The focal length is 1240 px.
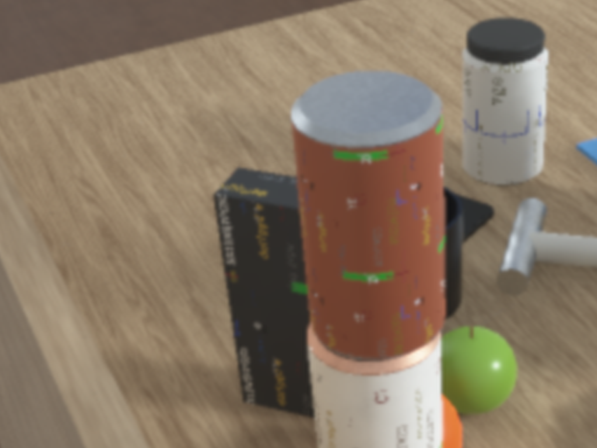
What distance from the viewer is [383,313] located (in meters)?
0.563

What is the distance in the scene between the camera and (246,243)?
0.835 meters

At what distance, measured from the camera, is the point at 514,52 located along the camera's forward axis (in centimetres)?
107.7

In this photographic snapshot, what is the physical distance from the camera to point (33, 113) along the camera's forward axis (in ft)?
4.427

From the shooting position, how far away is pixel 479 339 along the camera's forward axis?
86.7 centimetres

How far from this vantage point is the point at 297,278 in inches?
32.79

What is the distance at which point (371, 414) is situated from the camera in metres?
0.596

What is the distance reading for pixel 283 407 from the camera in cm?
90.6
